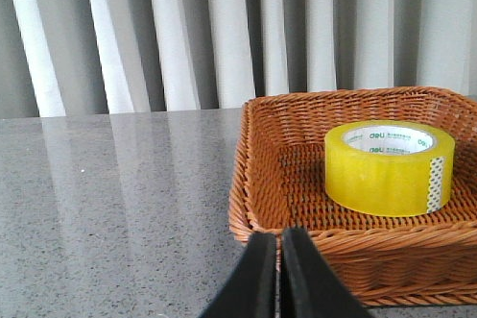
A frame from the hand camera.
Is the tape too wide to be grasped by fingers that can open only to 3 inches? Reply YES or NO.
=> YES
which direction does the tape have to move sideways to be centered in the pic?
=> left
